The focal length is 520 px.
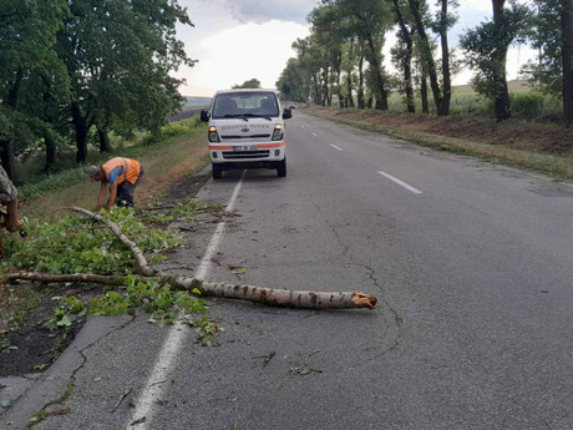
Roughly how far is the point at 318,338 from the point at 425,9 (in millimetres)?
34679

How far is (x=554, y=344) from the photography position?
4.02 meters

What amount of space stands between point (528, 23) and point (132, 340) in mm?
25236

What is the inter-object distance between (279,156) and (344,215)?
4528 mm

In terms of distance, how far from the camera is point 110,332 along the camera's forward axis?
4494 millimetres

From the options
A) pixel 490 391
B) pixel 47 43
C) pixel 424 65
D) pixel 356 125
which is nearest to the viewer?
pixel 490 391

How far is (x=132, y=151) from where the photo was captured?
97.1 ft

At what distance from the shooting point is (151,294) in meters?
5.07

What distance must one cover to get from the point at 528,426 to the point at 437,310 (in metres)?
1.72

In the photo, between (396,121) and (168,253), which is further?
(396,121)

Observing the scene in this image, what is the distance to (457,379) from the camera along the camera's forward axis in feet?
11.6

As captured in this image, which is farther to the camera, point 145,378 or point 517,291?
point 517,291

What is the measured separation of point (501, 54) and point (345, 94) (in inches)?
1802

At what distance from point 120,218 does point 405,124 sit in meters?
29.9

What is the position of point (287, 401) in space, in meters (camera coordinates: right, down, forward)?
(0.00, 1.20, 3.31)

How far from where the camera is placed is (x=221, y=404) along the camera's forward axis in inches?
130

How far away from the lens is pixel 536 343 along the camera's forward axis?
4.05 m

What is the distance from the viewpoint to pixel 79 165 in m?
27.6

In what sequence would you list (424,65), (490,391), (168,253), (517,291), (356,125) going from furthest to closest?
(356,125) > (424,65) > (168,253) > (517,291) > (490,391)

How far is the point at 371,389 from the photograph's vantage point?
3.43m

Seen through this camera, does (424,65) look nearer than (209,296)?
No

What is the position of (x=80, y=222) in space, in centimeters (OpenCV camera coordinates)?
(-338, 12, 832)

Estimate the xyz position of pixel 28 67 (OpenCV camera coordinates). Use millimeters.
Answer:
(-9080, -5160, 17729)
